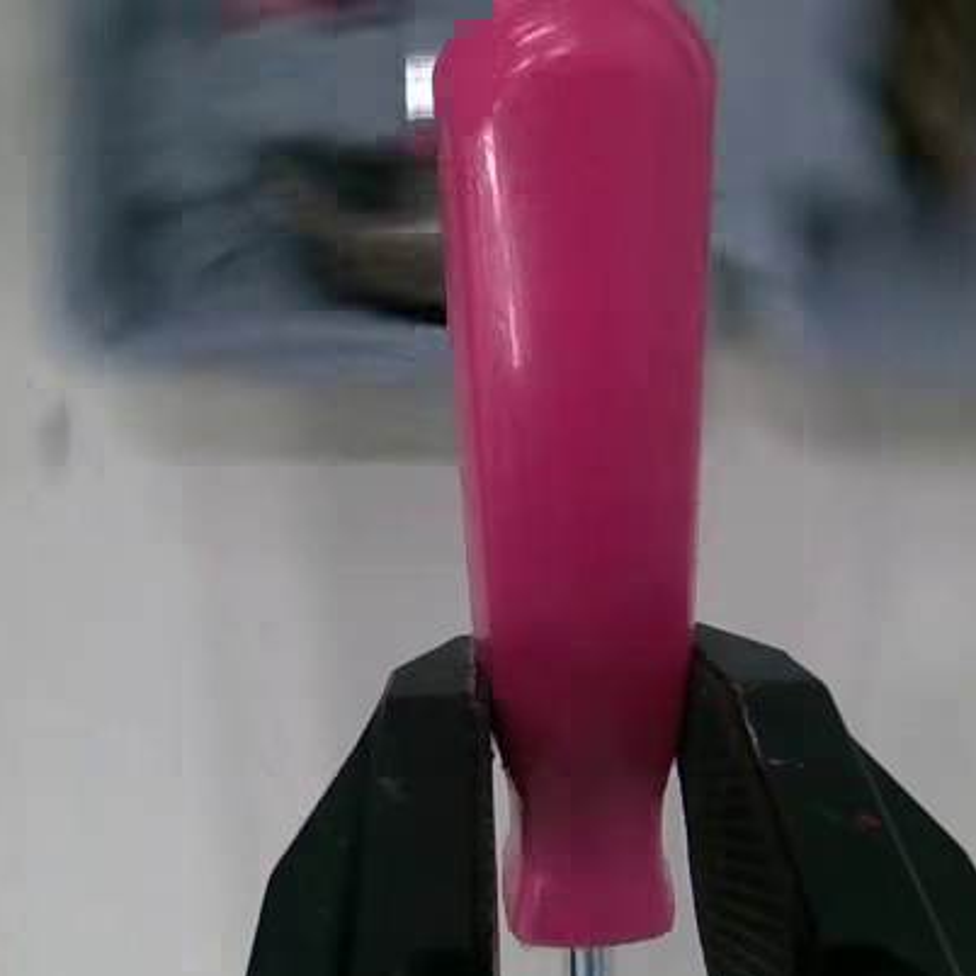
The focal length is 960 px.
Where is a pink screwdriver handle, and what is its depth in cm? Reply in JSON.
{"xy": [571, 103], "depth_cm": 7.2}
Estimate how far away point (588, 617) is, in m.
0.085
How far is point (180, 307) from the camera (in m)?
0.180
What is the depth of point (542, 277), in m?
0.076
